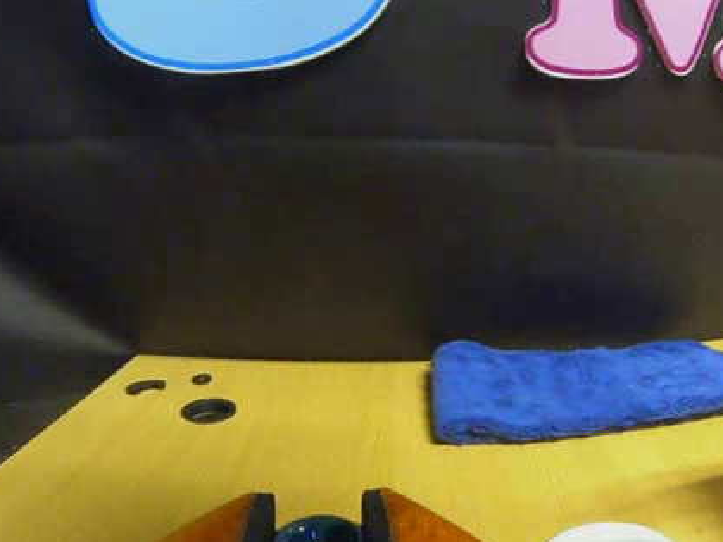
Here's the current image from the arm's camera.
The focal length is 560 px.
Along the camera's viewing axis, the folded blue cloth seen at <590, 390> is 49 cm out.
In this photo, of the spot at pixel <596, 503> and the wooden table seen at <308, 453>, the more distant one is the wooden table seen at <308, 453>.
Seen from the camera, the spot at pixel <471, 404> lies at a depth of 47 cm.
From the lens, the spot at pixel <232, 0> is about 41 cm away.
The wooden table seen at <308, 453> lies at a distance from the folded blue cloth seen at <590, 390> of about 27 cm.
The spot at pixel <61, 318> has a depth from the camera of 58 cm.
